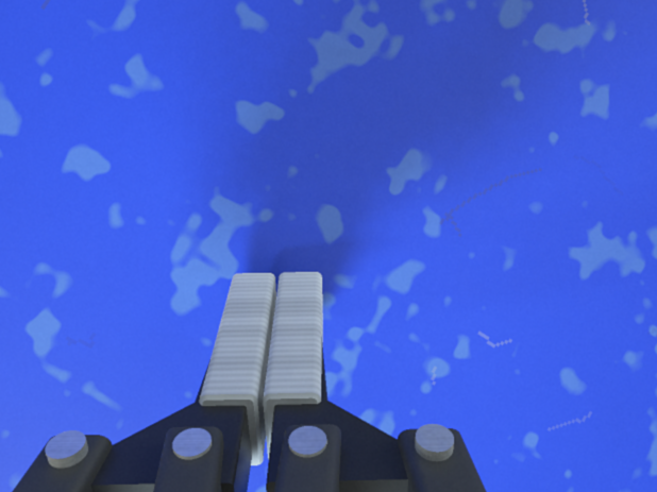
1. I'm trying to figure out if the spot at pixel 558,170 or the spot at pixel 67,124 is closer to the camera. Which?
The spot at pixel 67,124.
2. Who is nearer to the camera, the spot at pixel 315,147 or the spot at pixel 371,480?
The spot at pixel 371,480.
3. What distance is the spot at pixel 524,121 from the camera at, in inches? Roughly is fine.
Around 5 in.
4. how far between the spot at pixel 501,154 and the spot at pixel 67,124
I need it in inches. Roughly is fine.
Around 3 in.
